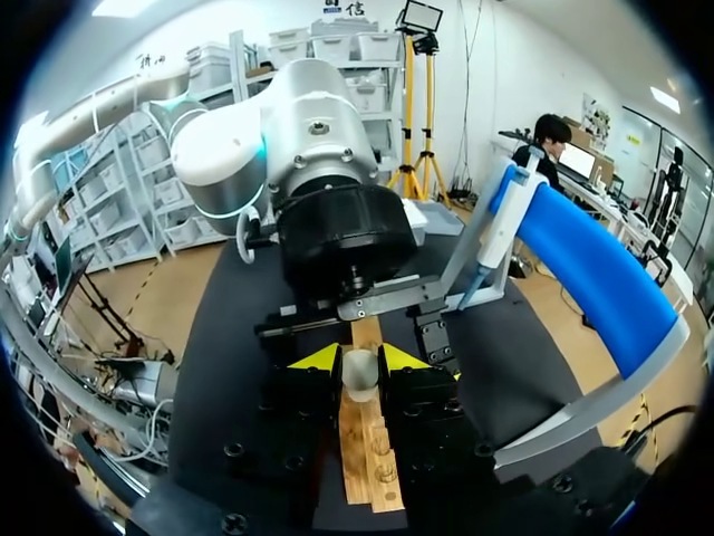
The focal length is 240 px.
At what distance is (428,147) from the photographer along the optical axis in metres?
1.758

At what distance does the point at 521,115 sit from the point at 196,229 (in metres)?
3.811

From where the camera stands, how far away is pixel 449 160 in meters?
2.298

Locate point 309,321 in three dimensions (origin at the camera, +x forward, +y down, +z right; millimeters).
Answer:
(153, 41, -35)

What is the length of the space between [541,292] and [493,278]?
4.611 ft

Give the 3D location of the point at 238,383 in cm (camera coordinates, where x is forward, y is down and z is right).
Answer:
(30.3, 19.7, -19.8)

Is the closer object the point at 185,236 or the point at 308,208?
the point at 308,208

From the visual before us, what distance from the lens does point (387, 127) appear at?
1984mm

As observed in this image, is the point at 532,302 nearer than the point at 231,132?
No

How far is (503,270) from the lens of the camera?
36.3 centimetres

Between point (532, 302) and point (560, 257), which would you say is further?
point (532, 302)

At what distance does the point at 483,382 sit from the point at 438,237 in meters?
0.375

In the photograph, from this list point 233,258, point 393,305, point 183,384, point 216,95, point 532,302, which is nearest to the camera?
point 393,305

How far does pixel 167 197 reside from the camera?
5.135 feet

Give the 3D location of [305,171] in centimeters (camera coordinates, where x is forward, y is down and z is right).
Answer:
(15.6, -6.3, -4.0)

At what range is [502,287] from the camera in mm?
392

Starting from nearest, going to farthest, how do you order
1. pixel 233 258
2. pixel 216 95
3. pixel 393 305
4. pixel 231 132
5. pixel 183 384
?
pixel 393 305
pixel 231 132
pixel 183 384
pixel 233 258
pixel 216 95

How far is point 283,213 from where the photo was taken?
0.102 meters

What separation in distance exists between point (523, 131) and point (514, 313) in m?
2.982

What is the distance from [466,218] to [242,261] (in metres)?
2.141

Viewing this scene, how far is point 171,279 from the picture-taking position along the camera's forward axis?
1625 mm

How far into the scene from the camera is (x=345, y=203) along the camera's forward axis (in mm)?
92

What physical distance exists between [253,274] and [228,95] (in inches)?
80.34
